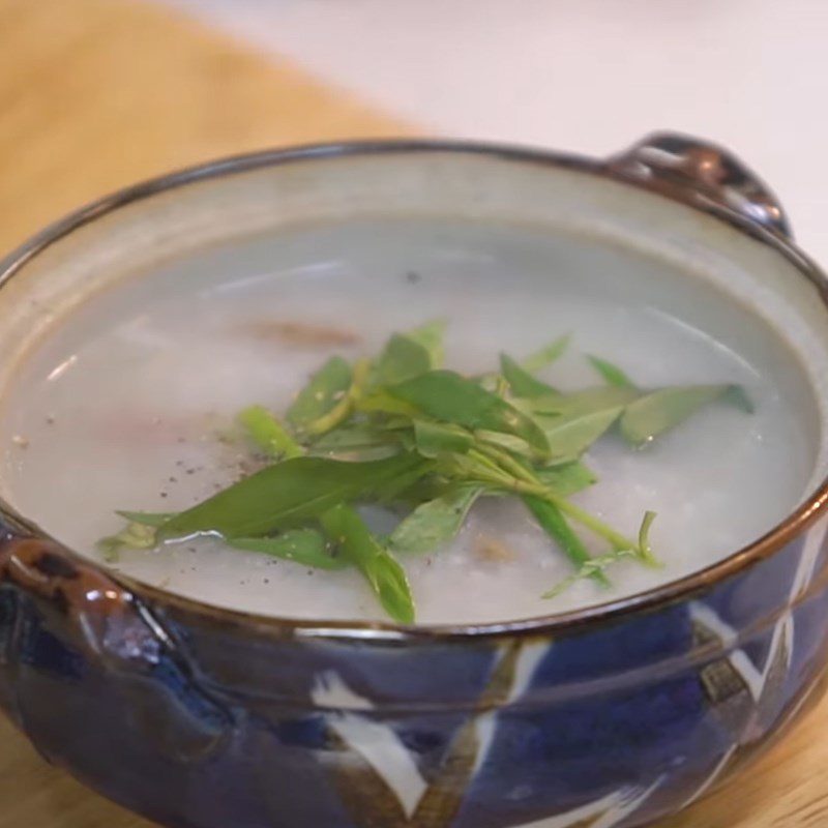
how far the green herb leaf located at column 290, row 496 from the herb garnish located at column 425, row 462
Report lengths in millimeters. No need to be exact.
27 mm
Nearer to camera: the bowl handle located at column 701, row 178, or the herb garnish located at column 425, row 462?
The herb garnish
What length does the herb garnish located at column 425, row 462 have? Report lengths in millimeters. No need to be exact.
127 mm
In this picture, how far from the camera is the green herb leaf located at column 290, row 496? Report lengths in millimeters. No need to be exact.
416 mm
